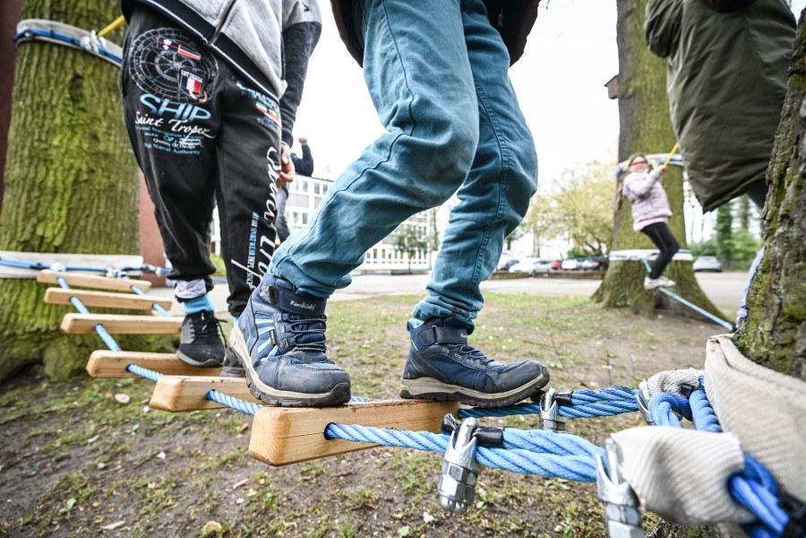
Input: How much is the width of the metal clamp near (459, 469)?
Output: I'd put it at 3.7 cm.
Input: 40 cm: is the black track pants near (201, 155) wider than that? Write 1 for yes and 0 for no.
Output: 0
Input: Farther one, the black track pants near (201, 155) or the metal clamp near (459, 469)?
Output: I think the black track pants.
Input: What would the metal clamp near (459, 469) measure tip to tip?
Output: It measures roughly 9.4 cm.
